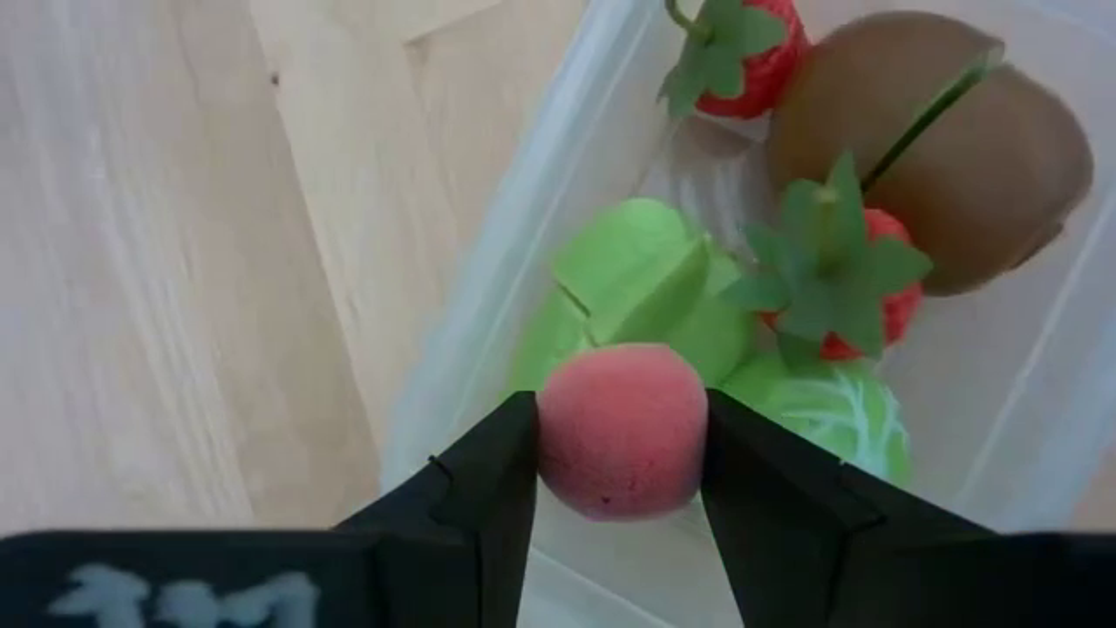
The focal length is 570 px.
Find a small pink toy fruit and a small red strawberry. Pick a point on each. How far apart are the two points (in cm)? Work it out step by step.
Small pink toy fruit: pixel (621, 398), depth ≈ 9.2 cm
Small red strawberry: pixel (745, 34), depth ≈ 13.1 cm
Difference in the image plane ≈ 8.6 cm
Depth difference = 13.1 - 9.2 = 3.9 cm
Straight-line distance = √(difference in the image plane² + depth difference²) = √(8.6² + 3.9²) = 9.4 cm
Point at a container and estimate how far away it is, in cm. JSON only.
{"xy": [998, 372], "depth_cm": 15.1}
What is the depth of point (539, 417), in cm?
9.6
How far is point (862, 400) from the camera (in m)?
0.11
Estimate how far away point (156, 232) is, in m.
0.19
